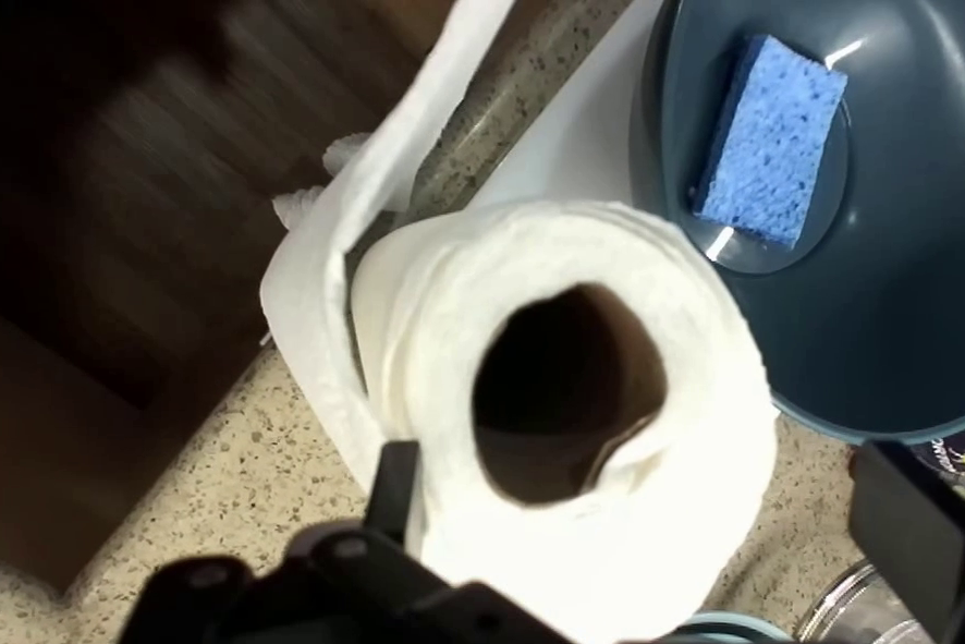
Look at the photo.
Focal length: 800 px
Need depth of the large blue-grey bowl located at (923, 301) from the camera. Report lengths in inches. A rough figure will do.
19 in

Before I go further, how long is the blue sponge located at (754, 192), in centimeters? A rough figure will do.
10 cm

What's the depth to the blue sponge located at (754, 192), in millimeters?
462 mm

